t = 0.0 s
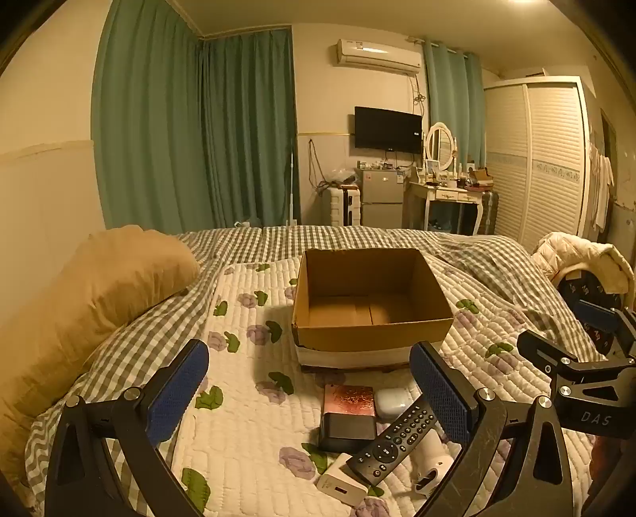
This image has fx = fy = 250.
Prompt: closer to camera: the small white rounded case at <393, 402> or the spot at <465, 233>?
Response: small white rounded case at <393, 402>

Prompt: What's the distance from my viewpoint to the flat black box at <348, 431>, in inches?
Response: 9.2

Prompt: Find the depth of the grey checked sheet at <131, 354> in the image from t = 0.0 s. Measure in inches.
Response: 9.1

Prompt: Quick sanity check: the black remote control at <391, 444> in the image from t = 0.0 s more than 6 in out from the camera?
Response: Yes.

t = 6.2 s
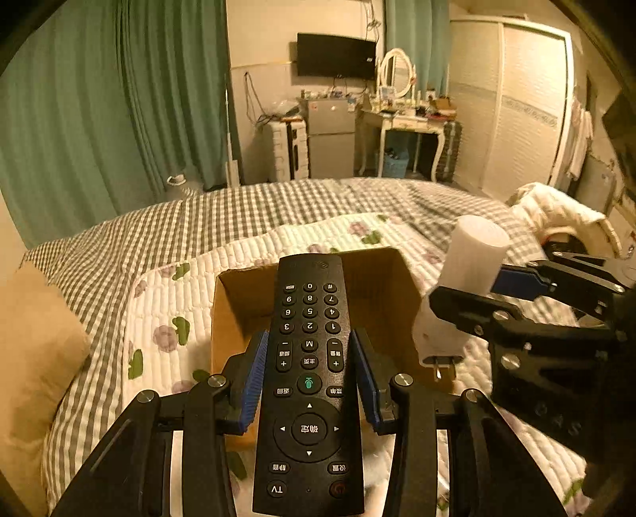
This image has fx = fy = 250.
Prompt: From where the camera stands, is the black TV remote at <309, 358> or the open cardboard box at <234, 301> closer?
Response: black TV remote

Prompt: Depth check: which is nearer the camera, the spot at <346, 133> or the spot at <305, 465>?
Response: spot at <305, 465>

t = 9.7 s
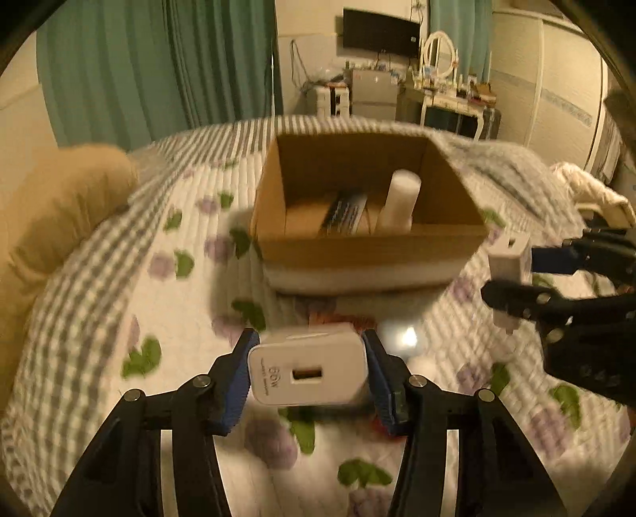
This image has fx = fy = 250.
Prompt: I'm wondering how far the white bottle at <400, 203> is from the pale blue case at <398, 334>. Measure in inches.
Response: 5.5

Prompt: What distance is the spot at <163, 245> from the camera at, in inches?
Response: 10.7

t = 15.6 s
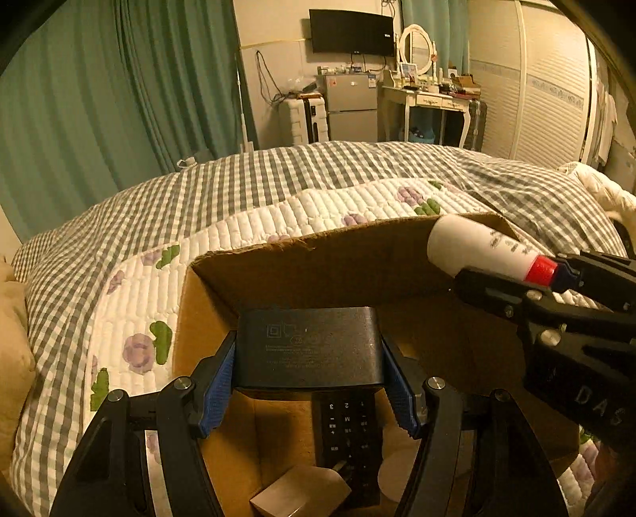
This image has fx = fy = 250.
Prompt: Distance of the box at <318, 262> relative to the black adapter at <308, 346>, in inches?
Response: 2.8

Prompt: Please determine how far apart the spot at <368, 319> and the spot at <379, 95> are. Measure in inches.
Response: 89.0

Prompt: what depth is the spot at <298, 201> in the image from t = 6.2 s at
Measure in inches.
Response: 21.0

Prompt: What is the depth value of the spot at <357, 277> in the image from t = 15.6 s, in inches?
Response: 7.0

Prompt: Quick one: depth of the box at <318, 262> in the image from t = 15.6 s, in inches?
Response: 6.3

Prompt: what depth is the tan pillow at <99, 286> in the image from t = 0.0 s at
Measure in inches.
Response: 9.4

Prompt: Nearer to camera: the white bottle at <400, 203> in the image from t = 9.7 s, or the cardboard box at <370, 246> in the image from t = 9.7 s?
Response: cardboard box

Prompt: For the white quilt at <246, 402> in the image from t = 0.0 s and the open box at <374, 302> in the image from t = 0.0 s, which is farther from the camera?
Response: open box

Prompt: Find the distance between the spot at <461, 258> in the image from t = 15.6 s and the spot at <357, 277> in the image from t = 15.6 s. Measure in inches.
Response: 3.2

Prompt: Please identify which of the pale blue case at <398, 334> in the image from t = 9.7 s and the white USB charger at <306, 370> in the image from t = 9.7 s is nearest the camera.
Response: white USB charger

